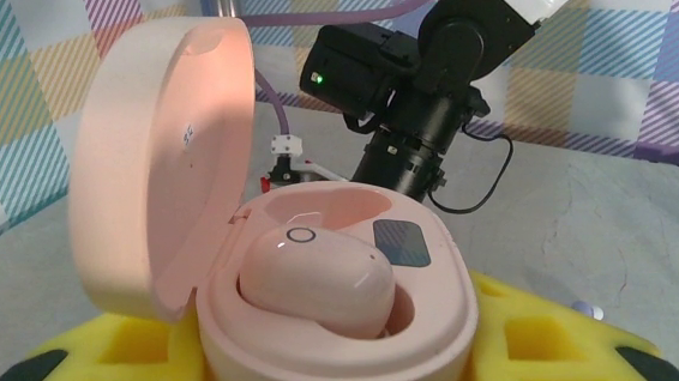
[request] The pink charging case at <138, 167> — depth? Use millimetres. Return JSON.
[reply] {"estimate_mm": 47}
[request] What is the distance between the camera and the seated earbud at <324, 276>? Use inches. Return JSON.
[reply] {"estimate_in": 2}
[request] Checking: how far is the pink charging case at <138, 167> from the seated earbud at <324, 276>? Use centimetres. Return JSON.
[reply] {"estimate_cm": 3}
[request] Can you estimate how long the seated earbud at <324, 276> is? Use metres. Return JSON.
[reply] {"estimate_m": 0.02}
